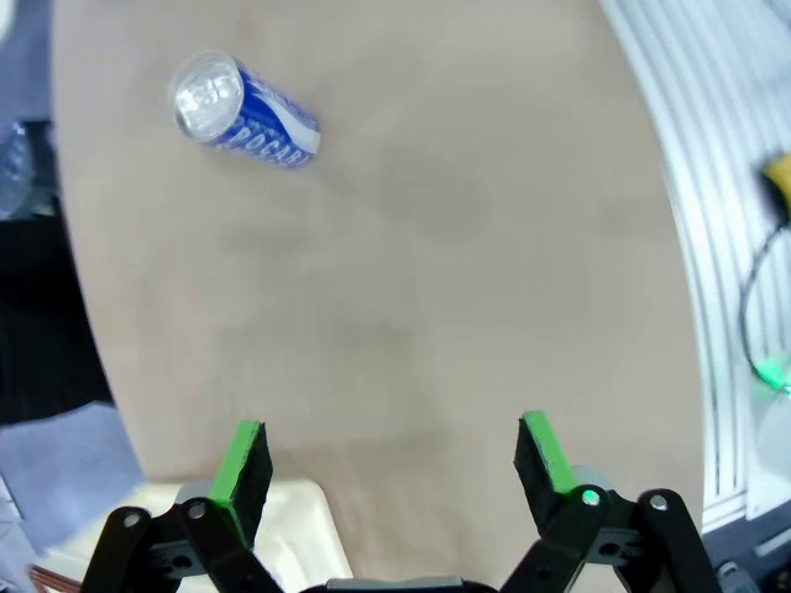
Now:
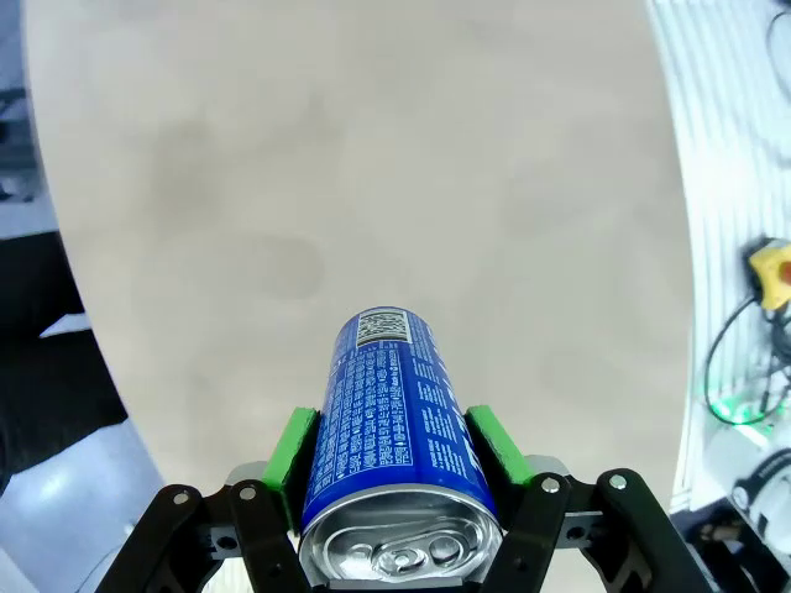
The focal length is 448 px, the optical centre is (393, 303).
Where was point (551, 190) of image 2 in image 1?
[462, 62]
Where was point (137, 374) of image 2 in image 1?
[102, 292]
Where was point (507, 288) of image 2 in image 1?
[426, 165]
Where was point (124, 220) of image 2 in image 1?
[105, 150]
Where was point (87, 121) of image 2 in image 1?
[89, 78]
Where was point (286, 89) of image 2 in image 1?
[226, 24]
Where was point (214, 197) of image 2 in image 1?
[169, 117]
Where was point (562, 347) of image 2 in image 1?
[504, 233]
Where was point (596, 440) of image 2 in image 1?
[574, 367]
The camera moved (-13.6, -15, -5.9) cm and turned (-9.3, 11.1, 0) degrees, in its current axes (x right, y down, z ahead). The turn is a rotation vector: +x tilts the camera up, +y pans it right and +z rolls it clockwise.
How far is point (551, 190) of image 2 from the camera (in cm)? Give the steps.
Same point in image 1: (462, 62)
Lens distortion: too large to triangulate
Estimated depth ≈ 35.0 cm
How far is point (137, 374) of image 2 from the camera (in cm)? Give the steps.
Same point in image 1: (102, 292)
Lens distortion: too large to triangulate
Estimated depth ≈ 40.8 cm
